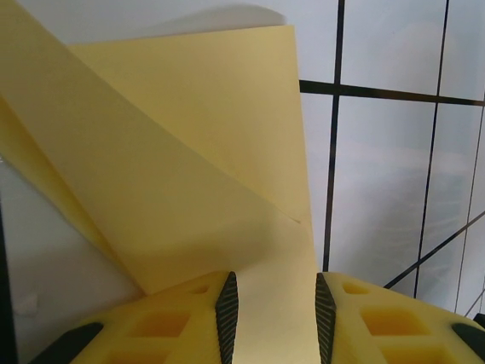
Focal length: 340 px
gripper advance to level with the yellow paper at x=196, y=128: 0.009 meters
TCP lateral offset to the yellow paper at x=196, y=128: 0.020 meters left
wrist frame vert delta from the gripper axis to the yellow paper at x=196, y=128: 0.043 meters up
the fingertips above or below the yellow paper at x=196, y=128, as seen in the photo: below
